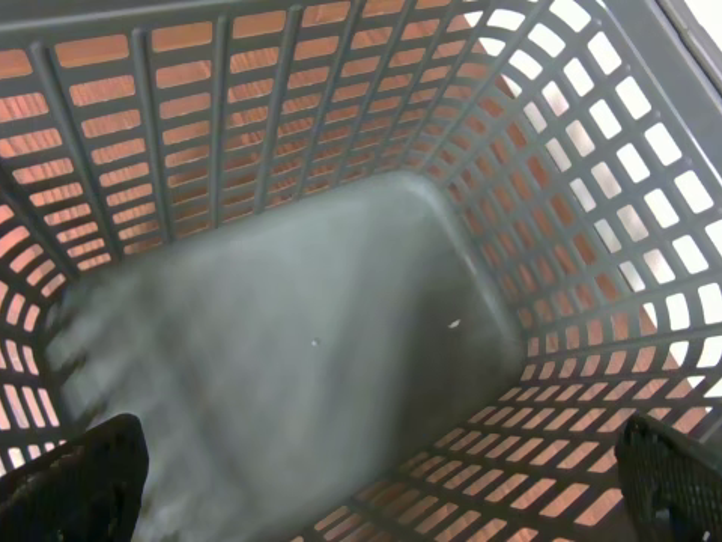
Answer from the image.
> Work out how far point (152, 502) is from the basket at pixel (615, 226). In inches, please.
About 14.7 inches.
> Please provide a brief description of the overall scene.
The view looks down into a grey plastic basket with perforated sides and a solid base, which is empty apart from a few tiny specks. A reddish-brown surface is visible through the openings, with bright white areas at the upper right. Parts of two black gripper fingers appear at the lower left and lower right edges.
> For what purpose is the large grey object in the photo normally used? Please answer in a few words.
Holding laundry or other household items
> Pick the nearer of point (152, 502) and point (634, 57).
Point (634, 57).
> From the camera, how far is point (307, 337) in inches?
About 15.7 inches.
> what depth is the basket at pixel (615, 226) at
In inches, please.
About 13.3 inches.
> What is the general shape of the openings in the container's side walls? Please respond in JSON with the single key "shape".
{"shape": "rounded rectangle"}
